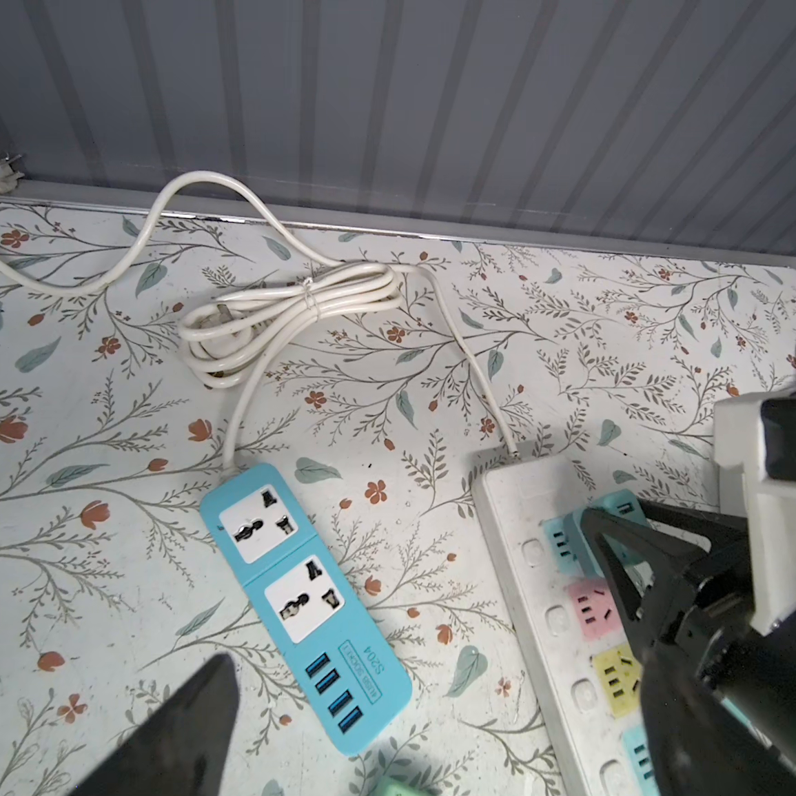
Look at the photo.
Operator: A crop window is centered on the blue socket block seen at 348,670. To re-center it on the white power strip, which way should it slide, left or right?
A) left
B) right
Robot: B) right
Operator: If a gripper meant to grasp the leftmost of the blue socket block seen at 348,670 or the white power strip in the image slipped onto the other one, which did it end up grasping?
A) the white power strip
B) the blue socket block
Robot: A) the white power strip
